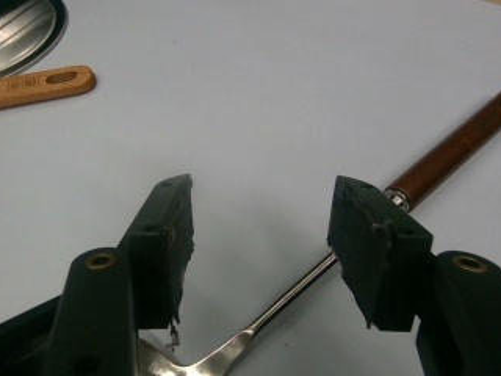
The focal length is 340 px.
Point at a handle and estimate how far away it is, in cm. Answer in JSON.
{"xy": [443, 160], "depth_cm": 18.5}
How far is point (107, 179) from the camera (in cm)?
19.5
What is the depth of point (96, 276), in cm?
6.4
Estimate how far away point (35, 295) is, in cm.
16.0
